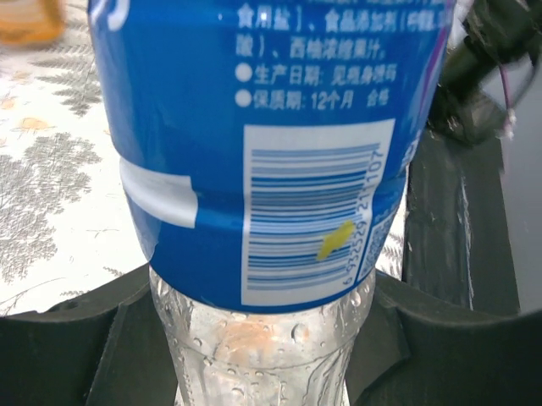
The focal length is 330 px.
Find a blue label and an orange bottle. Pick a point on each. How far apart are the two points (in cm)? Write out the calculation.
Blue label: pixel (268, 118), depth ≈ 4.1 cm
Orange bottle: pixel (29, 21), depth ≈ 26.0 cm
Difference in the image plane ≈ 23.1 cm
Depth difference = 26.0 - 4.1 = 21.9 cm
Straight-line distance = √(difference in the image plane² + depth difference²) = √(23.1² + 21.9²) = 31.8 cm
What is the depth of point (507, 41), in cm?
34.0
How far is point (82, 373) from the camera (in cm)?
6.3
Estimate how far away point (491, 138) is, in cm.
42.9
